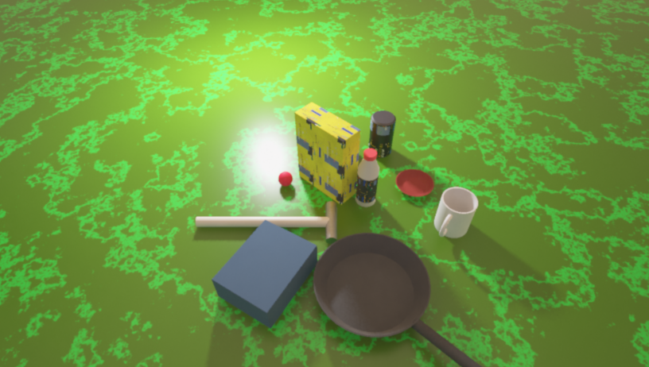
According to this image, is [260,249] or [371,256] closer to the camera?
[260,249]

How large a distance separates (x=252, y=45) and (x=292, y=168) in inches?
28.51

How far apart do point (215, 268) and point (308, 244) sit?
0.223 meters

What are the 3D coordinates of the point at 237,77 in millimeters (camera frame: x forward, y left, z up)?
(1438, 312, 380)

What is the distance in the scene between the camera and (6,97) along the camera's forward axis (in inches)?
53.66

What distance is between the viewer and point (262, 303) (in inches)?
30.13

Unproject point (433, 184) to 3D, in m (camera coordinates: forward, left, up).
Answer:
(1.048, -0.284, -0.003)

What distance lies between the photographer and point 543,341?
784 mm

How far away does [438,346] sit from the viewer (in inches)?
28.76

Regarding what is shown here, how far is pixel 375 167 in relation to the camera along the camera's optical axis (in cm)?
93.5

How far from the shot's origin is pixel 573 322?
0.811 m

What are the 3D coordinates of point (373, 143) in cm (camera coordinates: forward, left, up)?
(111.3, -13.5, 11.1)

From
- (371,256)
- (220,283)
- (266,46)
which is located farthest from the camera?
(266,46)

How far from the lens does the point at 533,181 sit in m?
1.078

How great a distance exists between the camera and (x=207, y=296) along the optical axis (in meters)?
0.852

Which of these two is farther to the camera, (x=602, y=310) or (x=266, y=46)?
(x=266, y=46)

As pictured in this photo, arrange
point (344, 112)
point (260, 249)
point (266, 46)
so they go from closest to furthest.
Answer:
point (260, 249)
point (344, 112)
point (266, 46)

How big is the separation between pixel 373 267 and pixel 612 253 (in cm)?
54.9

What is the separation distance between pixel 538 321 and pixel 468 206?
28.1 centimetres

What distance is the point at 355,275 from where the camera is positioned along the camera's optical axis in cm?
88.1

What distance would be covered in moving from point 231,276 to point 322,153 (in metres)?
0.348

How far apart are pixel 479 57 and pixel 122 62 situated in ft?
4.408
